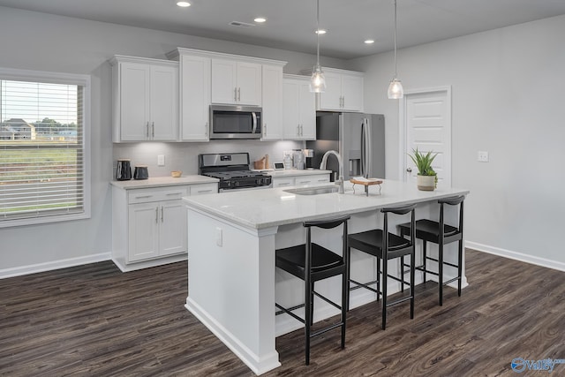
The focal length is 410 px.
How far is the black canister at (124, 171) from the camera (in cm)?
469.5
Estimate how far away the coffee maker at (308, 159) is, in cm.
630.3
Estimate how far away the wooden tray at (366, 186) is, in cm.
352.7
